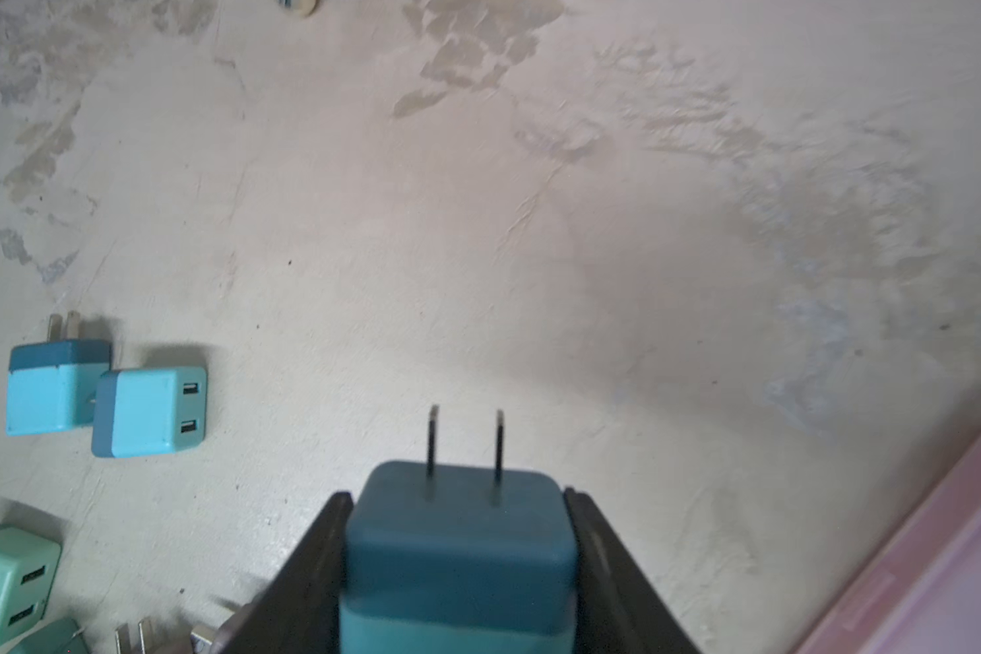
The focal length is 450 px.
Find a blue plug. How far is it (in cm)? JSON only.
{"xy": [56, 369], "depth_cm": 24.0}
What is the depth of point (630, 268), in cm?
23.1
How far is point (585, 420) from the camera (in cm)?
22.1
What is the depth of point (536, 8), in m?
0.27
